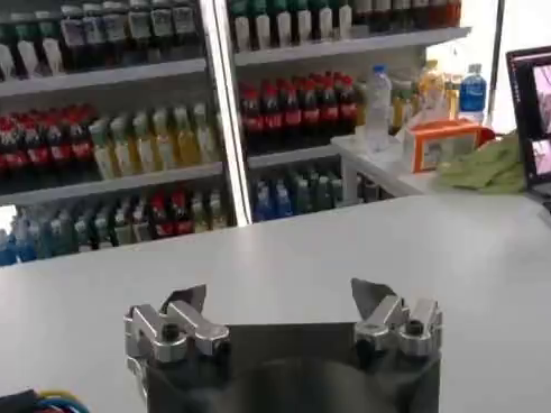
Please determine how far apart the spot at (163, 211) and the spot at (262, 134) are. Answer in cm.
approx. 46.4 cm
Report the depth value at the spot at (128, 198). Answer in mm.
approx. 1538 mm
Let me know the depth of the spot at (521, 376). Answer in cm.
approx. 30.8 cm
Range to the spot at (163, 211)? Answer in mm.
approx. 1373 mm
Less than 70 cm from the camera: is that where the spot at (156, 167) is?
no
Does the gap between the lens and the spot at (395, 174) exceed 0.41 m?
yes
